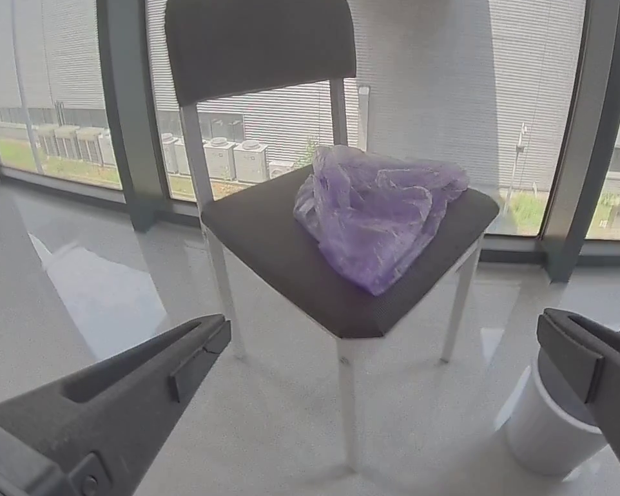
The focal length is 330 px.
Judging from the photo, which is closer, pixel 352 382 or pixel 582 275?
pixel 352 382

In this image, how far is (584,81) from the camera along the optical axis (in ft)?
2.044

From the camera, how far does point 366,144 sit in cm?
97.1

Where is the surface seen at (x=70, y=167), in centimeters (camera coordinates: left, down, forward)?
(116.9, -31.4, 145.0)

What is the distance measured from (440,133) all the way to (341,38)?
1.478 feet

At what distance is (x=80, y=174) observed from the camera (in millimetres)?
1451

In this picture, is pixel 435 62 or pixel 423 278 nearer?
pixel 423 278

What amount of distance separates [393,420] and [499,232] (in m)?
0.711

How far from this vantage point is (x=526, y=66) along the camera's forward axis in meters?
0.681

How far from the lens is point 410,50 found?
757 mm

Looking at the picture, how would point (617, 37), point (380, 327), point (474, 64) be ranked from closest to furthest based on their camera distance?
point (380, 327), point (617, 37), point (474, 64)

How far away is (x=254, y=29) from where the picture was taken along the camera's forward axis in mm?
453

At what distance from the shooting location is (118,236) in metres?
1.238

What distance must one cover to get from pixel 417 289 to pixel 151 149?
1126mm

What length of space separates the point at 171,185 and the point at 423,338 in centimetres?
105.8

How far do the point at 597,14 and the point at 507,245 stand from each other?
744mm

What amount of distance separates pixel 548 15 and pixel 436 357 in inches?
36.57

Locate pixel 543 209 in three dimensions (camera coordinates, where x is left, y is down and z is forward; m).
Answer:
(-0.750, -0.089, 0.920)

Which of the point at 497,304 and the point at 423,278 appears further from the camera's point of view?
the point at 497,304

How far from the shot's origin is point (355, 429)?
500mm

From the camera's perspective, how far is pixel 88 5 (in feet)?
3.080

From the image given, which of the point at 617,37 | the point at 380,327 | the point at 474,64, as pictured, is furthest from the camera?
the point at 474,64

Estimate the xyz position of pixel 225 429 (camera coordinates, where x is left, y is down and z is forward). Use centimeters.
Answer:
(17.8, 37.5, 67.9)
